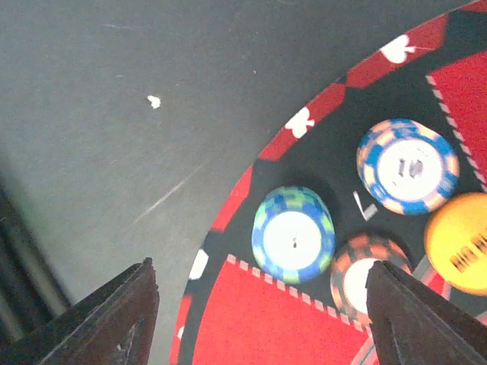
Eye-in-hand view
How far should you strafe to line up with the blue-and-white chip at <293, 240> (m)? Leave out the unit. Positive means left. -0.016
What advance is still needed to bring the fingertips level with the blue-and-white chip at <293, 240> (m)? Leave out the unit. 0.053
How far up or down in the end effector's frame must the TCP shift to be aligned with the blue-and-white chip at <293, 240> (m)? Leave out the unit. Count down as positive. 0.028
